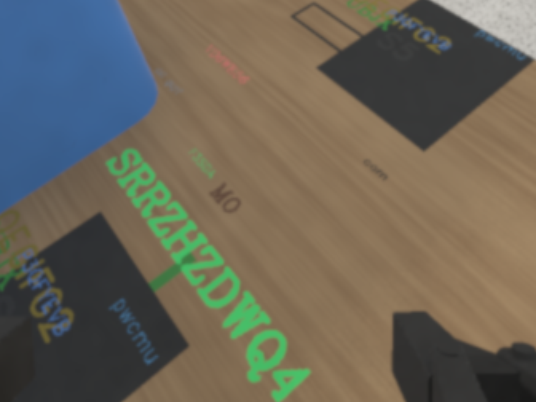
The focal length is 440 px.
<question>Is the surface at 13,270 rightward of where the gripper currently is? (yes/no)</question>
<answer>no</answer>
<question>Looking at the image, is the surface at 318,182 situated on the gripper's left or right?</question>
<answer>right</answer>
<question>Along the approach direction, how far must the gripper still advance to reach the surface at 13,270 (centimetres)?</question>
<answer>6 cm</answer>
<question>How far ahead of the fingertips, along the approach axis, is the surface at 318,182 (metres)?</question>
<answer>0.07 m</answer>
